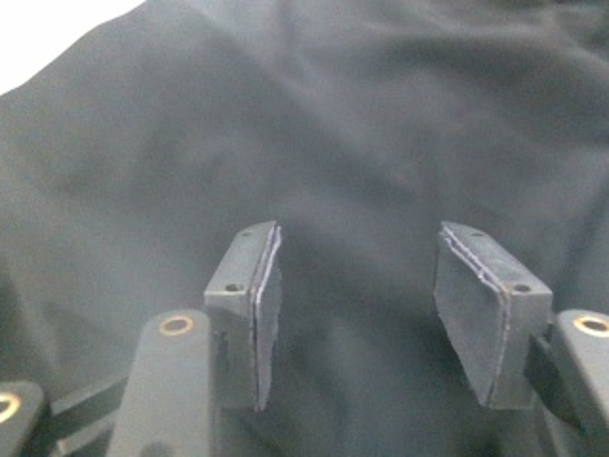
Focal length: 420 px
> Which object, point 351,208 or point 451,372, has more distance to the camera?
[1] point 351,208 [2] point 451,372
[1] point 351,208
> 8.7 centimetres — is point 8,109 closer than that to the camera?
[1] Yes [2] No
[2] No
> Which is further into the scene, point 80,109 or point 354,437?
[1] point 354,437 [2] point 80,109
[2] point 80,109
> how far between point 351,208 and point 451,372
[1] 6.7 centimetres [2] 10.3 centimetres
[1] 6.7 centimetres
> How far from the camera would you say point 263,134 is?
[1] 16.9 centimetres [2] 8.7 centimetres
[1] 16.9 centimetres
